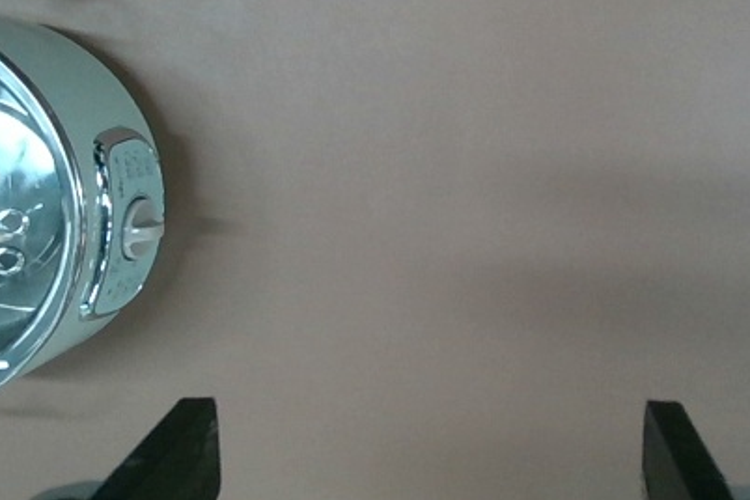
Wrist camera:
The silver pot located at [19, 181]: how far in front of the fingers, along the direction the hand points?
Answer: 32.9 cm.
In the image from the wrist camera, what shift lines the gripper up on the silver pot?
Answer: Left: 30.3 cm and up: 2.3 cm.
